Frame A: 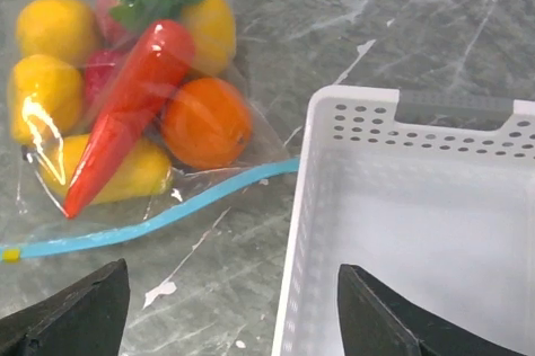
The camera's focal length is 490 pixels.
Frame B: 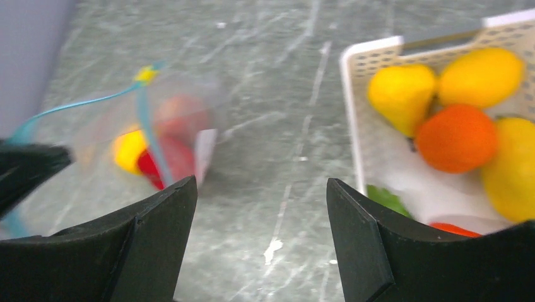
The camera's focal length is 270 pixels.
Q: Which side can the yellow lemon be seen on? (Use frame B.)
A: Right.
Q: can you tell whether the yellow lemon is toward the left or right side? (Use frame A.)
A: Left.
